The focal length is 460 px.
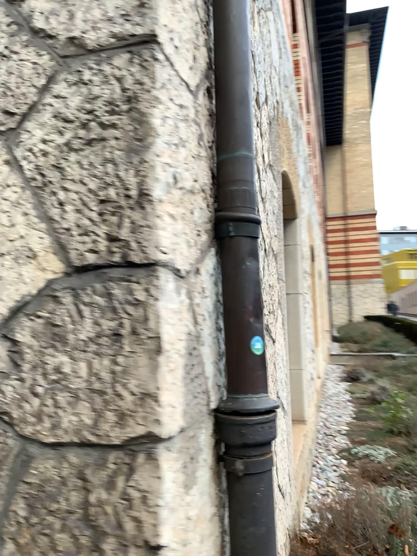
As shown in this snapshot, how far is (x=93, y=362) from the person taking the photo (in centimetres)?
84

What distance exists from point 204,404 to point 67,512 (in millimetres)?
343

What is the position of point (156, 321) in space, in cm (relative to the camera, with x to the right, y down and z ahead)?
(-9, 9, 83)

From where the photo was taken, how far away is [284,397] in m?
2.57

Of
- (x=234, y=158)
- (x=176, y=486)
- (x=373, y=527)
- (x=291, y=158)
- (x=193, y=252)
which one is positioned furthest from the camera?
(x=291, y=158)

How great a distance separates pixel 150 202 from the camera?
2.81 feet

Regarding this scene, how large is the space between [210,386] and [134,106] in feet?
2.04

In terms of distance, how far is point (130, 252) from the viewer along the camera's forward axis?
843 millimetres

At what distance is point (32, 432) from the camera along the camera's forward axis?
0.87 metres

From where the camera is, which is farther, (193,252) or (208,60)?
(208,60)

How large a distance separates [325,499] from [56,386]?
2.02 metres

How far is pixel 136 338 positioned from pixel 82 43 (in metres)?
0.59

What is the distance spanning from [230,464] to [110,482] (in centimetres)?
35

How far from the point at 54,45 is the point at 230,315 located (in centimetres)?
70

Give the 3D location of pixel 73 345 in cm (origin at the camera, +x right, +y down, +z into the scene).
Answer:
(-25, 14, 86)

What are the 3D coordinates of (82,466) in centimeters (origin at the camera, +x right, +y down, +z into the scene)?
(-22, 35, 83)

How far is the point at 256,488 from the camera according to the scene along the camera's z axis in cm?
105

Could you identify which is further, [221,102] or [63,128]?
[221,102]

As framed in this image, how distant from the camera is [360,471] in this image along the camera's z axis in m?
2.58

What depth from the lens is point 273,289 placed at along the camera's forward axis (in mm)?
2568

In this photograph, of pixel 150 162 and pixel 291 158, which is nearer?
pixel 150 162

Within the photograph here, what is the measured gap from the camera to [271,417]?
1058 millimetres

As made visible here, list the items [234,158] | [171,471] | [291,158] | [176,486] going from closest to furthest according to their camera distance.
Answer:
[171,471] < [176,486] < [234,158] < [291,158]
